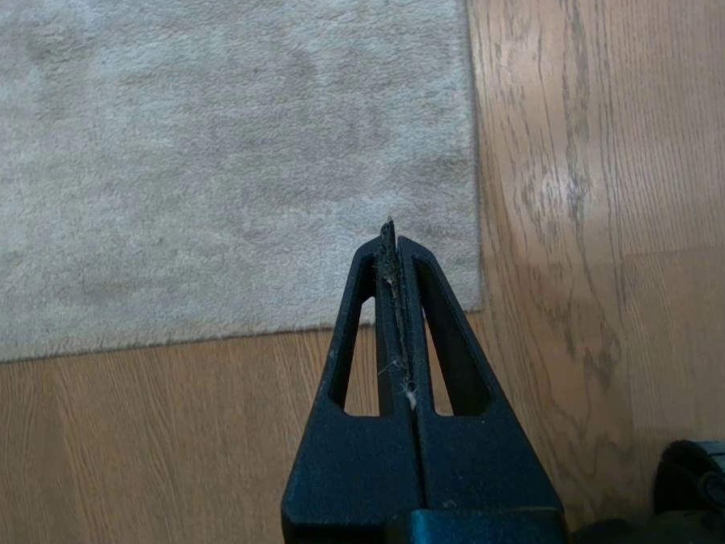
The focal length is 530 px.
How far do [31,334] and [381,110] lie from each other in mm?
462

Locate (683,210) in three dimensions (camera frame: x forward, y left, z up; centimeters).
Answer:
(55.8, -33.9, 6.4)

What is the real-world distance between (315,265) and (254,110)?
0.175 meters

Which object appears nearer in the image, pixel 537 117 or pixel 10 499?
pixel 537 117

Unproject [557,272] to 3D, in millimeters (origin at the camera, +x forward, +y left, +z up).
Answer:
(565, -209, -1)

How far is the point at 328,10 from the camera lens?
21.17 inches

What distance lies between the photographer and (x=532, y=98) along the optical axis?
0.551 meters

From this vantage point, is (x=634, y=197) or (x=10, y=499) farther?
(x=10, y=499)

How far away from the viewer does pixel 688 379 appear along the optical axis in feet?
1.878

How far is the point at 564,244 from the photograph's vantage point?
56.3 centimetres

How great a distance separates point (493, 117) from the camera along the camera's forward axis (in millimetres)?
554

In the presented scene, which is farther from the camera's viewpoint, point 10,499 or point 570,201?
point 10,499

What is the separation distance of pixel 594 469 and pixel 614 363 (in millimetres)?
122

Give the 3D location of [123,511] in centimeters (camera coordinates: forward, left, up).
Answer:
(59.5, 28.4, -28.3)

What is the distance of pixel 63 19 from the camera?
53.8 centimetres

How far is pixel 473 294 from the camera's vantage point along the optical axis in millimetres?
555

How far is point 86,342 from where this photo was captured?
569 mm

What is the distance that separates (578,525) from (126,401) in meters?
0.532

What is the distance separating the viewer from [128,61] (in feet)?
1.776

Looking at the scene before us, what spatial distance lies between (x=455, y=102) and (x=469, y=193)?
95 mm

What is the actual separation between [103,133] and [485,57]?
413mm
